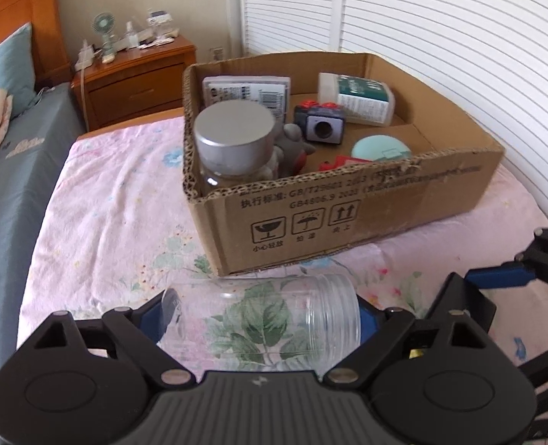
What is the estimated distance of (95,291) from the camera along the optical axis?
0.585 feet

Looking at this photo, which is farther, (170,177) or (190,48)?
(190,48)

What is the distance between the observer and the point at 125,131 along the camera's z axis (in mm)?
324

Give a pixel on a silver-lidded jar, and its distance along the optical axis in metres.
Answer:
(234, 142), 0.124 metres

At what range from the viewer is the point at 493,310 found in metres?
0.156

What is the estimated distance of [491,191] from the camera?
25.3cm

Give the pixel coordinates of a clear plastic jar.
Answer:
(282,325)

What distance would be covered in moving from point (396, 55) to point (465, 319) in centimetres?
63.4

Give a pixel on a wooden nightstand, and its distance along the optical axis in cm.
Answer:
[133, 81], 84.2 cm

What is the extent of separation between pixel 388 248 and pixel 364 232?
0.029m

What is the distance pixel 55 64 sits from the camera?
746mm

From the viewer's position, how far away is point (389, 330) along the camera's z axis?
0.262ft

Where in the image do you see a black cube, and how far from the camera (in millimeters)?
(322, 124), 251 millimeters

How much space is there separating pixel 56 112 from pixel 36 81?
0.379 metres

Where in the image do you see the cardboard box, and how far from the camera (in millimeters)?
(339, 214), 171 millimeters

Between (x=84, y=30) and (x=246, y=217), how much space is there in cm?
135.6

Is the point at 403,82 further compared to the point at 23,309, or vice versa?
the point at 403,82

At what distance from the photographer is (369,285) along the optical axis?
0.188m

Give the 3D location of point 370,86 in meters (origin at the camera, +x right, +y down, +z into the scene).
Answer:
(0.108, -0.151, 0.279)

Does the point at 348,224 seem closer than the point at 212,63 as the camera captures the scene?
Yes

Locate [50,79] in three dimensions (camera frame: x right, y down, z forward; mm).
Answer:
(-878, -579, 758)

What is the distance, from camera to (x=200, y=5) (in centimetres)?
104.0
